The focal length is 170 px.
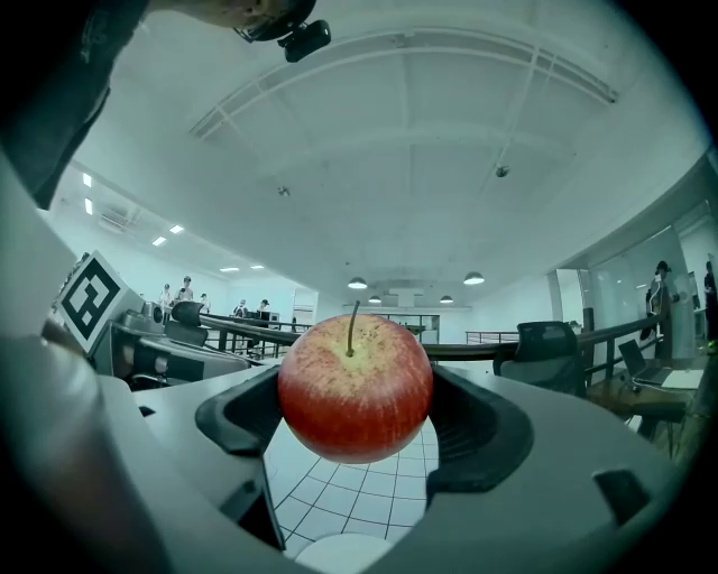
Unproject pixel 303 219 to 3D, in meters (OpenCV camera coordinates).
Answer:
(-1.262, -1.486, 3.703)

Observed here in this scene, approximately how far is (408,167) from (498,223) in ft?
8.29

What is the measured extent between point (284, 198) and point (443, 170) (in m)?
3.03

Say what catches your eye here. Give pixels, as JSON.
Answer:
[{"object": "apple", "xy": [356, 387]}]

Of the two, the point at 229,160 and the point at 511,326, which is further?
the point at 511,326

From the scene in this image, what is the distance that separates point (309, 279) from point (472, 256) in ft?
16.11

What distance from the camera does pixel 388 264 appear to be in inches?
214.58

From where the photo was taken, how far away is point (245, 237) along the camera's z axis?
281.7 cm

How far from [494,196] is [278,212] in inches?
169.42

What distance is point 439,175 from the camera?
2.42 meters

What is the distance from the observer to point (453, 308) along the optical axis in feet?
20.29

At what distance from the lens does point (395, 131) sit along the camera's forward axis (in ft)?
6.03

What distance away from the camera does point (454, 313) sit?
6.11 m

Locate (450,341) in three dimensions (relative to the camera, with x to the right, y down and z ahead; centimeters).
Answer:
(356.2, 225.5, 580.8)

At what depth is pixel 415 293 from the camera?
239.53 inches

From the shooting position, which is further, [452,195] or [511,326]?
[511,326]

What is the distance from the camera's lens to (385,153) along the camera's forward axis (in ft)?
7.18

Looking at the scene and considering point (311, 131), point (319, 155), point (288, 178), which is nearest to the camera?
point (311, 131)
